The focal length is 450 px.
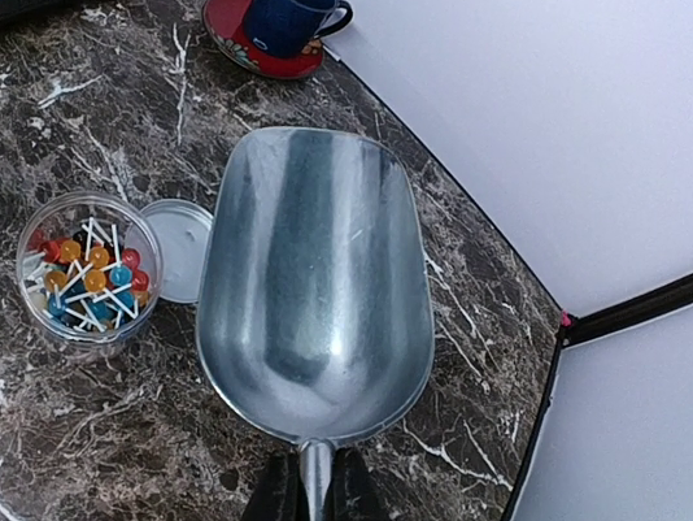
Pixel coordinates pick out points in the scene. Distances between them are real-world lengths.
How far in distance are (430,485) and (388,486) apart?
0.170ft

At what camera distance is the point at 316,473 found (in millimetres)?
81

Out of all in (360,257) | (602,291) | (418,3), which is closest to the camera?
(360,257)

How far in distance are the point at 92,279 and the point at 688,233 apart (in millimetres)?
666

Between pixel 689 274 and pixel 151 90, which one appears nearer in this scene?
pixel 151 90

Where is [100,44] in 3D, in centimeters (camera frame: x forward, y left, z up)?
(35.9, 24.3, 21.5)

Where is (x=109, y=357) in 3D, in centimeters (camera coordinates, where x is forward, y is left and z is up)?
(28.0, 16.7, -7.1)

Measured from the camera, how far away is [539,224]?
0.596 m

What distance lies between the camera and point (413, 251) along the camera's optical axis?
0.144 meters

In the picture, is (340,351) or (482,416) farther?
(482,416)

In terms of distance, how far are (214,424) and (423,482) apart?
8.30 inches

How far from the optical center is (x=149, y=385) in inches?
11.38

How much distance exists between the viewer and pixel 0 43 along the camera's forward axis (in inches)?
11.61

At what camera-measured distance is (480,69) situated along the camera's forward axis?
0.500m

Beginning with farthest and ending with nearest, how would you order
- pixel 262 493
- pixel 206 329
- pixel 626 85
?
pixel 626 85 → pixel 206 329 → pixel 262 493

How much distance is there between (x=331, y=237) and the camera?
0.478ft

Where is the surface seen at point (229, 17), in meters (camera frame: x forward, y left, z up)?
(0.459, 0.136, 0.287)

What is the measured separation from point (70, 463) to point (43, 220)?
16.3 centimetres

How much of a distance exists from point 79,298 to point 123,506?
0.481ft

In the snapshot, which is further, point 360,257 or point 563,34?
point 563,34

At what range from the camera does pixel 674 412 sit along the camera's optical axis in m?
0.419

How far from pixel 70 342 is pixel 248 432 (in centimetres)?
14.8

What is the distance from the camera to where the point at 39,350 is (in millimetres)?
251
